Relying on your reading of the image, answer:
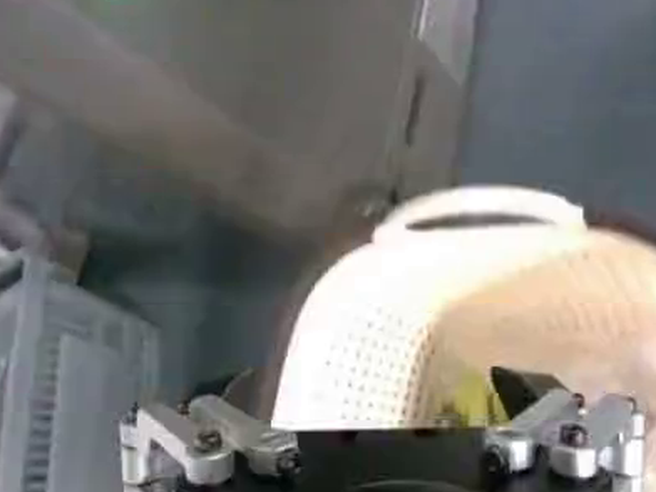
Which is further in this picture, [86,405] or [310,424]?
[86,405]

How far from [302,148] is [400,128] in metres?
0.129

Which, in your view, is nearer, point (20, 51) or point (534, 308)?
point (20, 51)

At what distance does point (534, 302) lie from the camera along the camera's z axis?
1.371 ft

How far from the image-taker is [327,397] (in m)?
0.413

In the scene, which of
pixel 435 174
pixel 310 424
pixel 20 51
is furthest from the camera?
pixel 435 174

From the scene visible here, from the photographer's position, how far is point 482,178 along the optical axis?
56.7 centimetres

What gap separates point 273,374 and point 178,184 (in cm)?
14.5

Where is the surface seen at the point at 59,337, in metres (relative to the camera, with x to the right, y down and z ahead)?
(-0.315, 0.108, 0.661)

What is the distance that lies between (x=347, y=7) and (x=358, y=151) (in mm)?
116

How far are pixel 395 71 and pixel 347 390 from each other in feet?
0.940

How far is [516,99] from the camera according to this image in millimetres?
572

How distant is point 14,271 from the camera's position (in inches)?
26.76

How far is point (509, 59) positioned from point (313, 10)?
0.273 meters

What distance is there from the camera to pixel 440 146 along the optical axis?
0.570 meters

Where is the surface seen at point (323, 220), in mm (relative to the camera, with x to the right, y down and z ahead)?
(-3, -21, 454)

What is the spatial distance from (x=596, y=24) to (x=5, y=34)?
51.8cm

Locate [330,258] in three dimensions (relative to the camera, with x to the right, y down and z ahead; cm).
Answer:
(0.2, 0.9, 38.3)

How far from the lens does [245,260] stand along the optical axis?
0.734 meters

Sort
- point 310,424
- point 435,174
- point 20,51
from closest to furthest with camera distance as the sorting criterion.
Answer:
point 20,51 → point 310,424 → point 435,174

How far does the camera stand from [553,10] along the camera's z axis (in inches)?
22.82

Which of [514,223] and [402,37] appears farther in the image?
[402,37]

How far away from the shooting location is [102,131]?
12.77 inches
